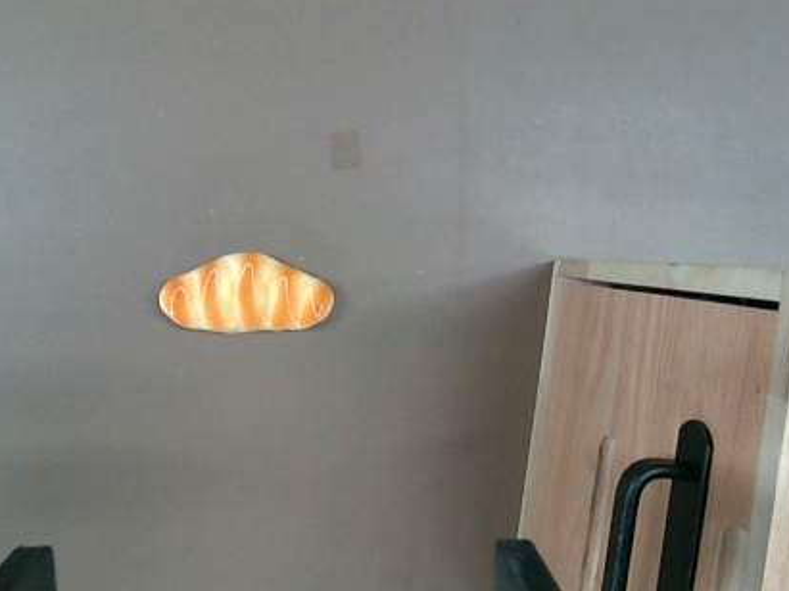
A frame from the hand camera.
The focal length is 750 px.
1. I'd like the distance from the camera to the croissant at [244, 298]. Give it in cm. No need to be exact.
57 centimeters
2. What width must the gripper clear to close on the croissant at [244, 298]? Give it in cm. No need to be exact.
6 centimeters
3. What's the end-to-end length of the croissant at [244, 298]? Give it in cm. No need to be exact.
14 centimeters
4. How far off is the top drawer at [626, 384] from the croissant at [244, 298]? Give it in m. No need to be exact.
0.28 meters
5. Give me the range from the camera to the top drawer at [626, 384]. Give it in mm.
440 millimeters
